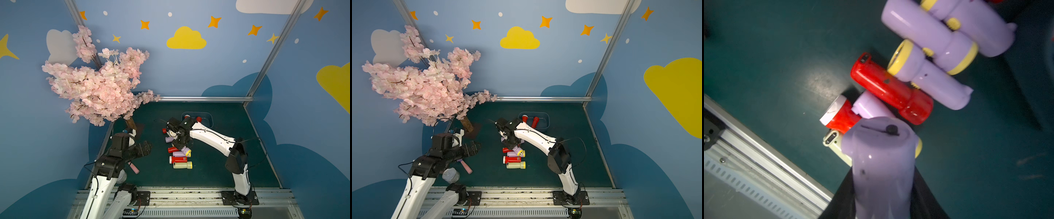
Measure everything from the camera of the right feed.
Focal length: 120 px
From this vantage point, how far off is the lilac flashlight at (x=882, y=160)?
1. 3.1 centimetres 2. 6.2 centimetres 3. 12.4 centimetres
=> 2
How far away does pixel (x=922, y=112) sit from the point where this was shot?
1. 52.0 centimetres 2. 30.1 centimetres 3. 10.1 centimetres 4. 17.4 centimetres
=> 4
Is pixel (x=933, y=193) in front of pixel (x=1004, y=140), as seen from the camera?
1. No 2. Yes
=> 1
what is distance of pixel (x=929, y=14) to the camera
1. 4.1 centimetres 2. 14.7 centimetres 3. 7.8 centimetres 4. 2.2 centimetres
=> 2
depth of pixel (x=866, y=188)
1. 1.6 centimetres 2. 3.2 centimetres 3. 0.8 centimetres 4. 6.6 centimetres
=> 4
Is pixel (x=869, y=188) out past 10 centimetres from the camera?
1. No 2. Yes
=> 1
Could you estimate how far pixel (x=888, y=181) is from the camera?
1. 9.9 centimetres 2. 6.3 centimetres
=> 2
